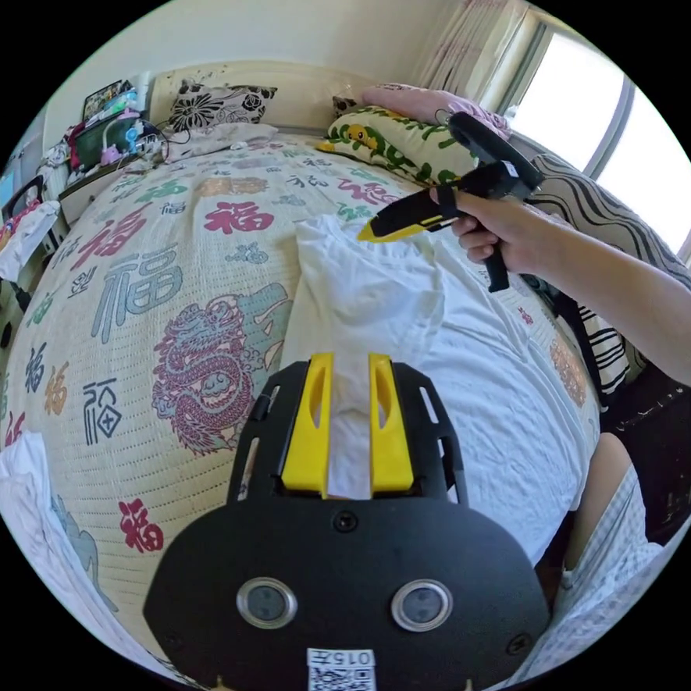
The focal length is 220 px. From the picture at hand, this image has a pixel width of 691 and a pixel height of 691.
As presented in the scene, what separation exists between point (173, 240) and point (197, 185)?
0.296 meters

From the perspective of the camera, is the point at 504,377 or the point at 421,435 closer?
the point at 421,435

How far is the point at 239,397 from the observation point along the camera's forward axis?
0.177 metres

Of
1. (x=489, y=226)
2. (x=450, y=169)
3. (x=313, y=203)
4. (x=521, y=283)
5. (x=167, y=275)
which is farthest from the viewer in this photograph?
(x=450, y=169)

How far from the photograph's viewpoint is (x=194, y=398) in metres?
0.165

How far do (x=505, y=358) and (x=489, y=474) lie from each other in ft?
0.611

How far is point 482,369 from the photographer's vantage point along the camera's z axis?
261mm

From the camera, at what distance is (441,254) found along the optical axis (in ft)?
1.201

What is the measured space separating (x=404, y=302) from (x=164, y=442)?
0.313 metres

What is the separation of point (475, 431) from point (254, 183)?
65.2 cm

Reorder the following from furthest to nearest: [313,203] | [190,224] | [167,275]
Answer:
[313,203]
[190,224]
[167,275]

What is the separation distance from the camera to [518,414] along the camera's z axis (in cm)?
22.8

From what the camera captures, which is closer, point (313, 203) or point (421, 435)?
point (421, 435)

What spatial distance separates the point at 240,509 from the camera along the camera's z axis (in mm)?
46

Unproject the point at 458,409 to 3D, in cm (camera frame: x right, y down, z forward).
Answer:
(12.7, 7.2, 22.0)

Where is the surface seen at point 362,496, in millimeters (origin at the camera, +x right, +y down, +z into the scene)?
(14, 126, 156)

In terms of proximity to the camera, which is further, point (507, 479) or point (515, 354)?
point (515, 354)

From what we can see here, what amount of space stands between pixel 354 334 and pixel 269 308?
10.0 cm

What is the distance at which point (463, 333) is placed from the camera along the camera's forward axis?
28.8cm

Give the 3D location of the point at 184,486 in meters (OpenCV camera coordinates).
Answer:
(-0.130, 0.112, 0.126)

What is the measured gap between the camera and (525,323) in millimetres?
364

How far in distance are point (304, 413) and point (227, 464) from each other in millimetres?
122

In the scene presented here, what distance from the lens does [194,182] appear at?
0.405m
